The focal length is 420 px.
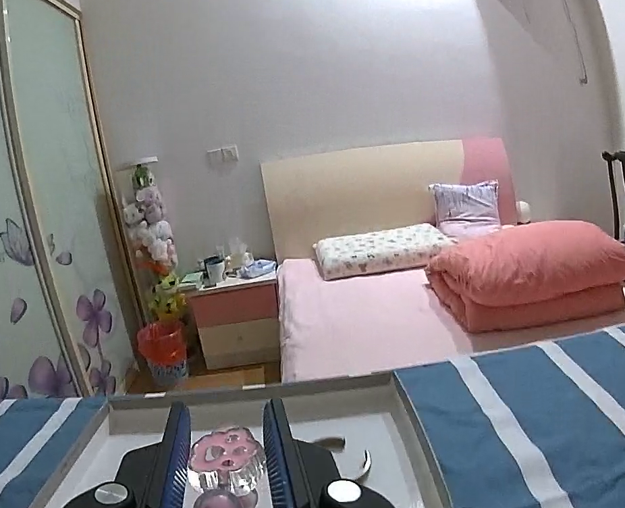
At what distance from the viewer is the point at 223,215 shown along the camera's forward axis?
2323 millimetres

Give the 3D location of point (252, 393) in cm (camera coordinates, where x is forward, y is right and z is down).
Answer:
(41.7, -6.1, 14.6)

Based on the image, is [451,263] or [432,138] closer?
[451,263]

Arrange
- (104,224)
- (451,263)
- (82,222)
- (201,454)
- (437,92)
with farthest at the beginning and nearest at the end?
1. (437,92)
2. (104,224)
3. (82,222)
4. (451,263)
5. (201,454)

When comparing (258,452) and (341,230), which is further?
(341,230)

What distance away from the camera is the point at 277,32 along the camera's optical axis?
2.16 metres

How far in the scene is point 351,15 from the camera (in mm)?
2165

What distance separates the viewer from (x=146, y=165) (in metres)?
2.10

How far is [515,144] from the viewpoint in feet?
7.74

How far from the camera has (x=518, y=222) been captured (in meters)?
2.32

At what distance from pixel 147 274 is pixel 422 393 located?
203.7cm

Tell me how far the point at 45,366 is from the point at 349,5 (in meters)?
2.44

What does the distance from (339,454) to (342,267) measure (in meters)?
1.57

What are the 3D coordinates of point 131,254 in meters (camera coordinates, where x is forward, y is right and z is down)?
(2.197, -1.009, -0.013)

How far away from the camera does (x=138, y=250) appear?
2119 millimetres

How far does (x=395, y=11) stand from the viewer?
2174mm

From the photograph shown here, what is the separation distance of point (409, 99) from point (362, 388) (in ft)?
7.19

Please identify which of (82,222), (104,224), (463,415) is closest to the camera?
(463,415)

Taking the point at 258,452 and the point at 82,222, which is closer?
the point at 258,452

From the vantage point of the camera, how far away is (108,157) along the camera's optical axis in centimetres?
220.0

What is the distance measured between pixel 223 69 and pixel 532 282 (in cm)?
189.9

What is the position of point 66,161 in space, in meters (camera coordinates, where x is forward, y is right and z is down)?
(1.754, -1.171, -0.494)

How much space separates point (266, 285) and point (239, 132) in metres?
0.88
